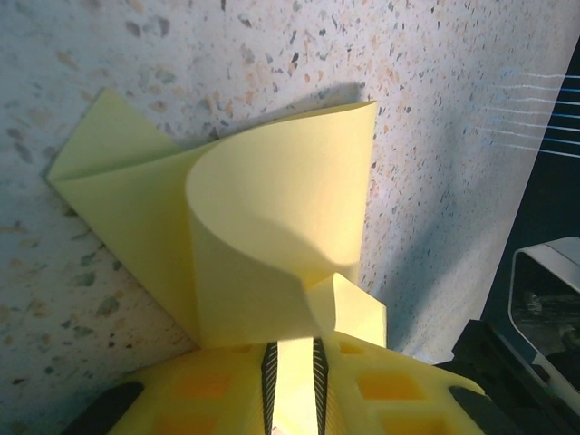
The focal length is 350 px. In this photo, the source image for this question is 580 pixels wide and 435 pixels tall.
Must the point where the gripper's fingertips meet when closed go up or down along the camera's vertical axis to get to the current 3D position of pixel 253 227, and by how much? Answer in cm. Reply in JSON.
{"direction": "up", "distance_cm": 3.2}

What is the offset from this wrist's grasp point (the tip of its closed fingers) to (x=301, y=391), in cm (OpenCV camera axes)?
(0.3, 2.4, 2.3)

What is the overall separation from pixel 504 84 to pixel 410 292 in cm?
14.6

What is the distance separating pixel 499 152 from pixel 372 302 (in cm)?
21.3

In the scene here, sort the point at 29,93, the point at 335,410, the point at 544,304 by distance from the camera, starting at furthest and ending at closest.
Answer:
the point at 544,304, the point at 335,410, the point at 29,93

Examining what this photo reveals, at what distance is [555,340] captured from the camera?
0.130m

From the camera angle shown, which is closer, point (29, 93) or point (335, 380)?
point (29, 93)

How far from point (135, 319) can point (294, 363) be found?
5.9 centimetres

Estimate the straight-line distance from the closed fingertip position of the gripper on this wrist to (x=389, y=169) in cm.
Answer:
7.0

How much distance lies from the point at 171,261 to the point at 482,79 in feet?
0.612

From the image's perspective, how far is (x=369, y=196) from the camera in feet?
0.397

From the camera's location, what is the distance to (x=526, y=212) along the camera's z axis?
549mm

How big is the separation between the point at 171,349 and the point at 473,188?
0.231 metres

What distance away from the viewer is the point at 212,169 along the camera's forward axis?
6.5cm

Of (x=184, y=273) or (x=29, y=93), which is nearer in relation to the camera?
(x=29, y=93)

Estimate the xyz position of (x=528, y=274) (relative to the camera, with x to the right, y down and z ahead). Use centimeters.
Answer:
(9.2, 2.2, 13.5)

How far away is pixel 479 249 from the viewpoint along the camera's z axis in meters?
0.341

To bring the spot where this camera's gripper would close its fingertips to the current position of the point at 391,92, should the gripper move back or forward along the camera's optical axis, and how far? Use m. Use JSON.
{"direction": "forward", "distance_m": 0.018}

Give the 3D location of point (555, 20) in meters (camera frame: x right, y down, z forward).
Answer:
(0.220, -0.162, 0.289)

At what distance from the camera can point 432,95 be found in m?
0.138

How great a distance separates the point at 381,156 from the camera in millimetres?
119

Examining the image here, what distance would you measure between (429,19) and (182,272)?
11.3 cm

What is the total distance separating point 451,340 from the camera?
1.242 feet

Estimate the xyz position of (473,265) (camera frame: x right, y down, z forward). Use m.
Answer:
(0.179, 0.048, 0.342)

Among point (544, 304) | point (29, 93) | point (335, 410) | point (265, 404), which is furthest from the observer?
point (544, 304)

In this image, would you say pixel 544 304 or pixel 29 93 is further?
pixel 544 304

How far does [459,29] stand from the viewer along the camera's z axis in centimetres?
13.9
